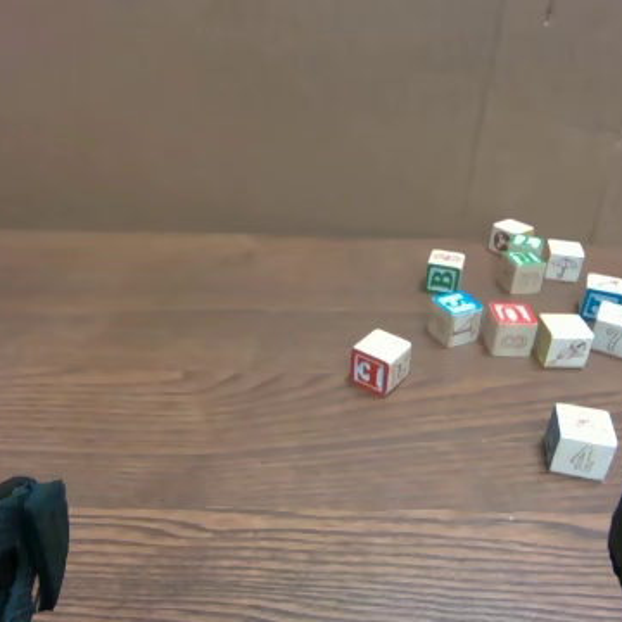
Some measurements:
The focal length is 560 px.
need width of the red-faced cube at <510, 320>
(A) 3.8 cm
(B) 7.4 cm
A
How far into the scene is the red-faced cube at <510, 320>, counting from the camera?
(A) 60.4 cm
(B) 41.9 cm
B
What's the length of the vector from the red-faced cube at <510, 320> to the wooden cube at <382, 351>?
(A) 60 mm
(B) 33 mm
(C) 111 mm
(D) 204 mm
C
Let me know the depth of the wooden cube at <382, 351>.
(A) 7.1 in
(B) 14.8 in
B
